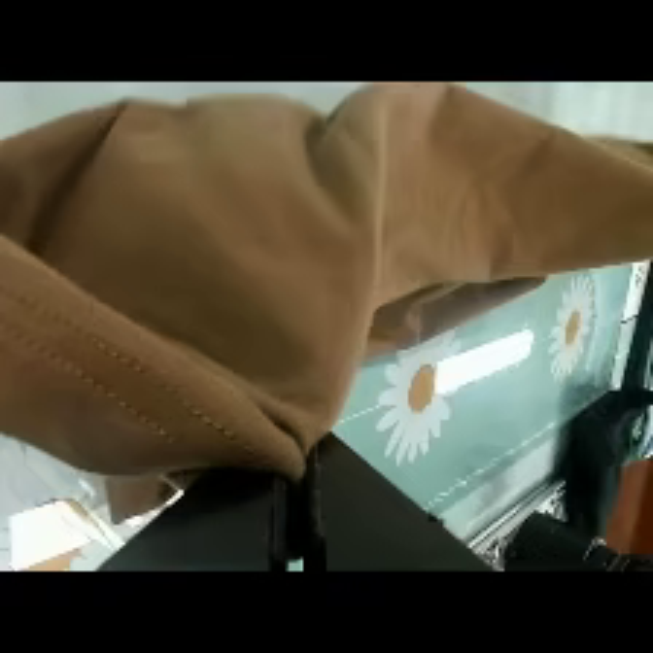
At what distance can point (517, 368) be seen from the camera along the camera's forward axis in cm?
67.7

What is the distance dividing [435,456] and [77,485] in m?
0.344

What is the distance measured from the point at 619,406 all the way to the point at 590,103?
380 mm

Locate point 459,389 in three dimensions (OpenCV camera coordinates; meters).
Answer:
(0.131, 0.043, 0.593)

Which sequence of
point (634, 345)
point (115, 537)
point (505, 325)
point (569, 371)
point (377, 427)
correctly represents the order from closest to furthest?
point (115, 537), point (377, 427), point (505, 325), point (569, 371), point (634, 345)

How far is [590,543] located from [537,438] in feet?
0.382

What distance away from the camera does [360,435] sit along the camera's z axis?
49.2 centimetres

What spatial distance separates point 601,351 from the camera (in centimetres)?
86.2

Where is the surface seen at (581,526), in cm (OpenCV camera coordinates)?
(33.8, 23.0, 85.4)

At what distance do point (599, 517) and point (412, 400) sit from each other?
0.432 m

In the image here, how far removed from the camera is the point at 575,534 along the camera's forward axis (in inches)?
28.74

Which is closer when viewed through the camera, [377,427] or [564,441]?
[377,427]

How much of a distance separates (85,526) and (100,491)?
0.056 ft

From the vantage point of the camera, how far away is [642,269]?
3.031 ft

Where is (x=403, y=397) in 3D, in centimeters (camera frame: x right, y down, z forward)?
(7.5, 4.5, 52.8)

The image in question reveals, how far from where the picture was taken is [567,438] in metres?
0.829

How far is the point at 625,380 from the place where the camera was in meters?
0.960

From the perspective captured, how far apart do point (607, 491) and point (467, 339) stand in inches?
14.61

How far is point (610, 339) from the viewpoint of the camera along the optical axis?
0.879 m

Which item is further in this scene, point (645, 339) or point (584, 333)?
point (645, 339)

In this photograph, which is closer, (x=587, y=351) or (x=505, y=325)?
(x=505, y=325)

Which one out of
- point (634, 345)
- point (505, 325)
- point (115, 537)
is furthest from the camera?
point (634, 345)

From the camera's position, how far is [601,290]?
819 mm
